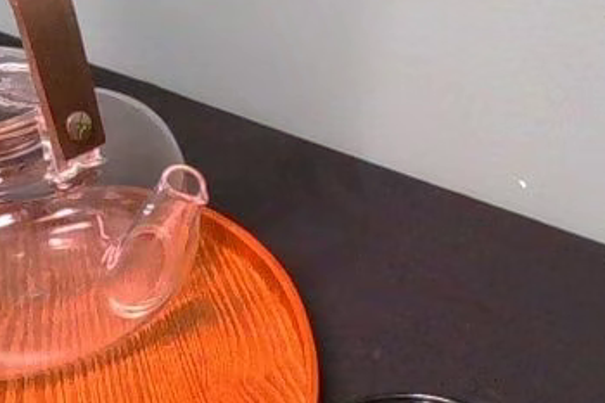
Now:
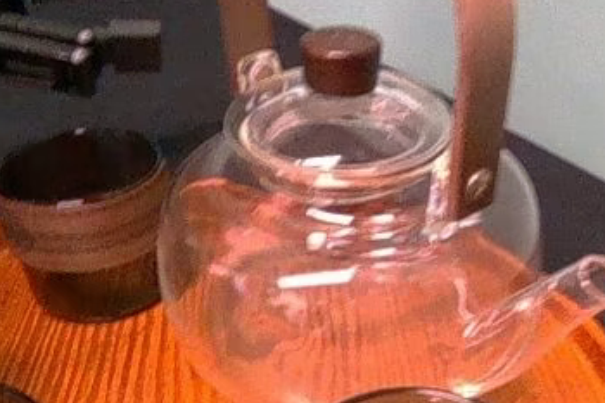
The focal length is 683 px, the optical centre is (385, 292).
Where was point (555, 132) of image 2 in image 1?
[251, 102]
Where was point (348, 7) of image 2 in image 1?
hidden
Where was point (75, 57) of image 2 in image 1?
out of view
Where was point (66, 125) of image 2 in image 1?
out of view
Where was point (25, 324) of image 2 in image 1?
out of view
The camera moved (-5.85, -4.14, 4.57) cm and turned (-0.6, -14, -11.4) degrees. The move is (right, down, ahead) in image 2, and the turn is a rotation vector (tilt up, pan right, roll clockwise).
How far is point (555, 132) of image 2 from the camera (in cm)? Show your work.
In image 1: (251, 102)
Lens distortion: small
Without the rotation = (251, 102) rotated by (0.6, 14, 11.4) degrees = (459, 90)
Disparity in x = 459 - 555 = -96 px
Pixels from centre = 459 - 385 = 74 px
Depth = (focal length · move right - pixels from centre · move ahead) / disparity = (683 · (-5.85) - 74 · 4.57) / (-96) = (-3995.55 - 338.18) / (-96) = -4333.73 / (-96) = 45.1 cm
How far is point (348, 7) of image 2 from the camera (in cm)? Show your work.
In image 1: hidden, so can't triangulate
Depth by eye ≈ 60.0 cm
